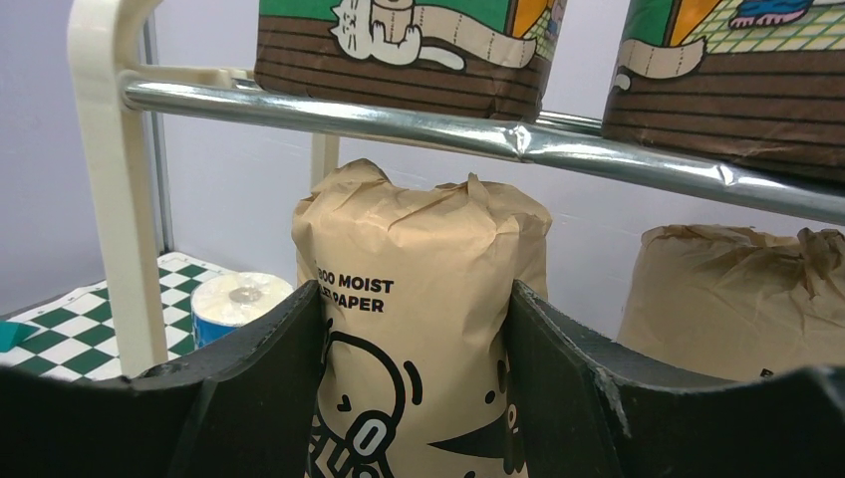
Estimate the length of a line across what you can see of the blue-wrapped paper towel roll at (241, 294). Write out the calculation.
True size ≈ 10.6 cm
Edge pixels: (193, 320), (277, 277)
Size in pixels = √((277 - 193)² + (320 - 277)²) = 94 px
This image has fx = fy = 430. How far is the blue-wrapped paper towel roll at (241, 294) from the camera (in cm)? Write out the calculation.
Distance = focal length · true size / size in pixels = 430 · 10.6 / 94 = 48.5 cm
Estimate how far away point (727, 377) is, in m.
0.161
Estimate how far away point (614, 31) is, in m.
0.419
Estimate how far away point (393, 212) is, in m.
0.123
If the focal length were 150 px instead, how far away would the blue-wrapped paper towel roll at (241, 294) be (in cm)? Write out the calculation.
Distance = focal length · true size / size in pixels = 150 · 10.6 / 94 = 16.9 cm
